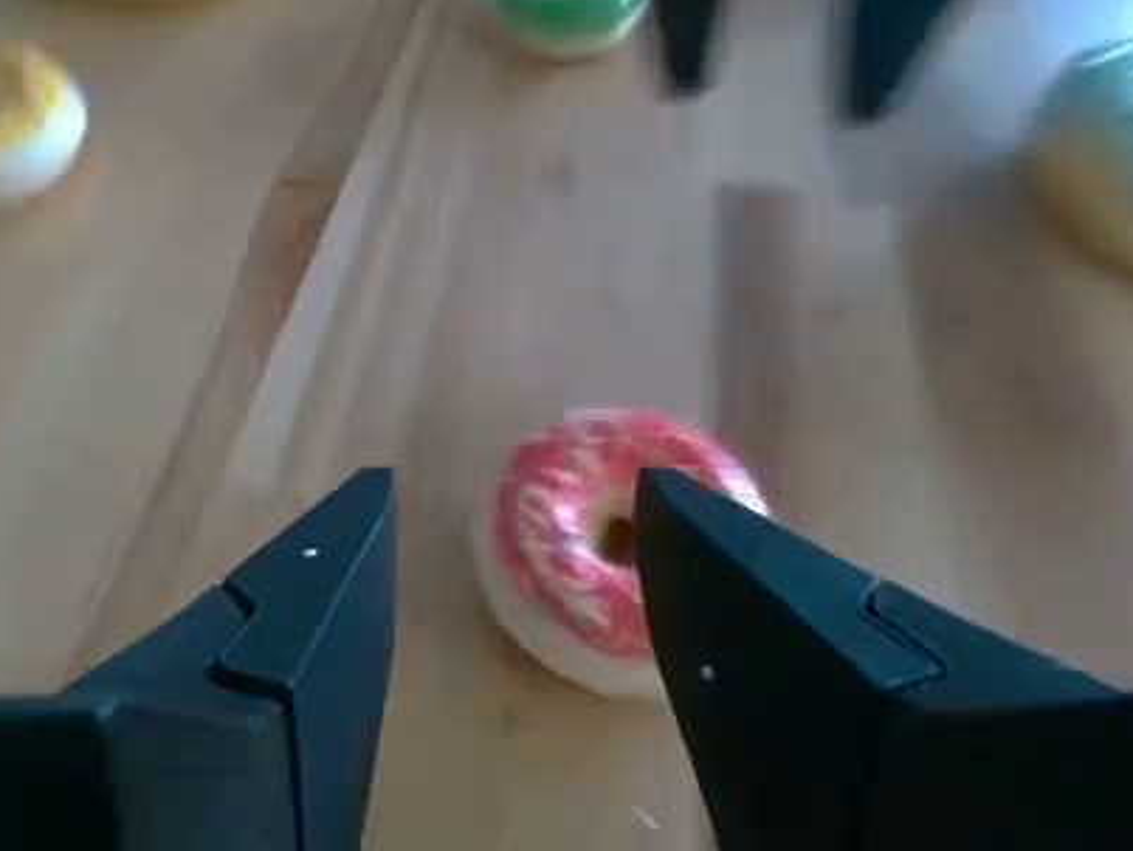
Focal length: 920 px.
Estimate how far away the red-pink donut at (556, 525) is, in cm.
15.3
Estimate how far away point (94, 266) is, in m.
0.190
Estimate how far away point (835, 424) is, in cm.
17.6
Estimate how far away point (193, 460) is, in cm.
16.1
